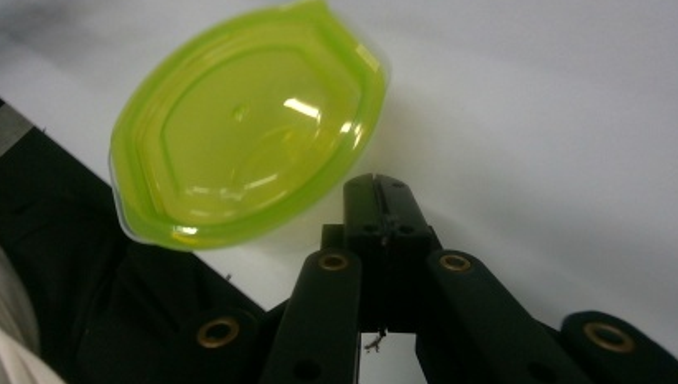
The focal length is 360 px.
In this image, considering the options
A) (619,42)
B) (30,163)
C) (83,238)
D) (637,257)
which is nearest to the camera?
(637,257)

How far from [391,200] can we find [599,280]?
9.6 centimetres

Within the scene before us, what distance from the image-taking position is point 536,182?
154 mm

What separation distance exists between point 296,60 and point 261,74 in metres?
0.02

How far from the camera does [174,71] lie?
14.8 centimetres

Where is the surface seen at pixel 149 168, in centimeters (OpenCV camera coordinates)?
(-7.2, -0.9, 13.4)

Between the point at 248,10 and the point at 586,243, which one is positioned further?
the point at 248,10

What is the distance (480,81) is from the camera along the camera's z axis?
0.18 m

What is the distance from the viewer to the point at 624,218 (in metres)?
0.14

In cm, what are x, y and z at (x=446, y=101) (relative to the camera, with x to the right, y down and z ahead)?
(5.5, -4.7, 18.5)

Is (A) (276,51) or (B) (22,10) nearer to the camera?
(A) (276,51)

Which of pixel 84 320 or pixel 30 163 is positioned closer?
pixel 84 320

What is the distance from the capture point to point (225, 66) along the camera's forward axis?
149mm

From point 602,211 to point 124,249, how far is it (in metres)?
0.31

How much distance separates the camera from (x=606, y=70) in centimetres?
16.9

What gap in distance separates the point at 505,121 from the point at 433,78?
0.05 m

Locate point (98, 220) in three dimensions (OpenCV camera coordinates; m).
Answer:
(-0.201, 0.023, 0.295)

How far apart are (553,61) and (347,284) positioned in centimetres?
17.5

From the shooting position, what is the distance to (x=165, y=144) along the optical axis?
14.1 cm

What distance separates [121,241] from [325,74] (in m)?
0.25

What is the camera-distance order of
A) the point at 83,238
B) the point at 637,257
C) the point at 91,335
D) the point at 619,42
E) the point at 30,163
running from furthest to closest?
the point at 30,163
the point at 83,238
the point at 91,335
the point at 619,42
the point at 637,257

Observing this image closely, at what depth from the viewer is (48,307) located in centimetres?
24.8

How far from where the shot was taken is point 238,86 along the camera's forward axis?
0.14 m
